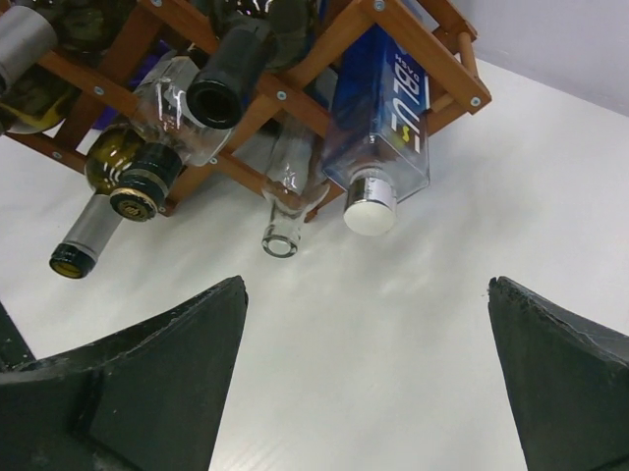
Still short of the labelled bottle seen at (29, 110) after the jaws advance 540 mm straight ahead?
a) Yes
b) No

b

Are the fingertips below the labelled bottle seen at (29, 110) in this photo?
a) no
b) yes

b

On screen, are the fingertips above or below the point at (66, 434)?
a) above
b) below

a

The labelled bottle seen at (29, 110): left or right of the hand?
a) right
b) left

b

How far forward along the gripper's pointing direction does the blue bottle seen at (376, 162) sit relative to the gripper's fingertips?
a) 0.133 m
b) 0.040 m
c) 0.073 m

a

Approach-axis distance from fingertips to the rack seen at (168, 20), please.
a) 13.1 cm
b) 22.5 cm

b

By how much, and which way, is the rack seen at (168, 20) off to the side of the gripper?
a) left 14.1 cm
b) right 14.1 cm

a

